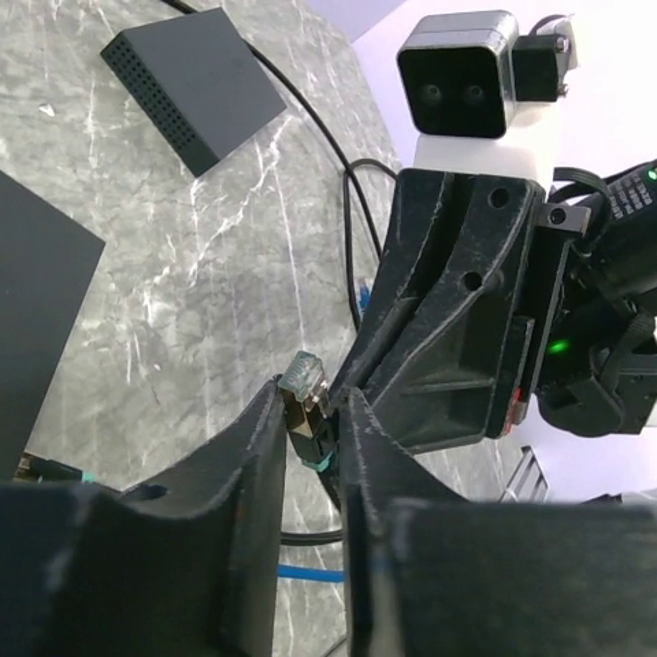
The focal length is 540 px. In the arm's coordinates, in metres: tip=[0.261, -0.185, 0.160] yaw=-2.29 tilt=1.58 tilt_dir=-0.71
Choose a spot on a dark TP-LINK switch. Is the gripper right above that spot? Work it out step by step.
Dark TP-LINK switch: at (185, 67)
Going straight down, the gripper lands at: (41, 516)
Error right in the picture ≈ -0.032 m (measured parallel to the ground, though from here the point appears right of the landing spot)
Error up in the picture ≈ 0.310 m
Picture right, in the arm's axes = (cos(yaw), sin(yaw)) = (cos(-2.29), sin(-2.29)) = (-0.659, -0.752)
Picture up, in the arm's axes = (-sin(yaw), cos(yaw)) = (0.752, -0.659)
Move = error right * picture right + error up * picture up = -0.032 * (-0.659, -0.752) + 0.310 * (0.752, -0.659) = (0.254, -0.180) m
Target = tip + move = (0.261, -0.185) + (0.254, -0.180) = (0.515, -0.365) m
Length of the move = sqrt(0.254^2 + (-0.180)^2) = 0.311 m
Lined up (within 0.02 m)? 0.311 >= 0.02, so no
